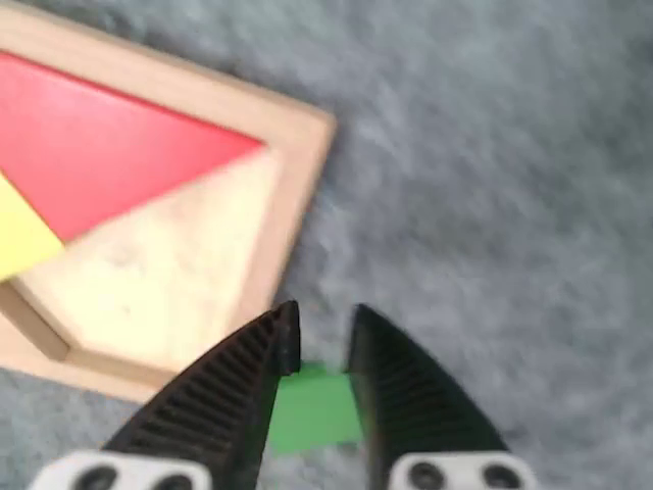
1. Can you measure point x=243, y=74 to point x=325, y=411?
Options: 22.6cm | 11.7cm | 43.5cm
11.7cm
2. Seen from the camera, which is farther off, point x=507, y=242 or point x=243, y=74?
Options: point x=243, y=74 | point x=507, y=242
point x=507, y=242
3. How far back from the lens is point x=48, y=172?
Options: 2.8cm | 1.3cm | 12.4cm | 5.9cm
12.4cm
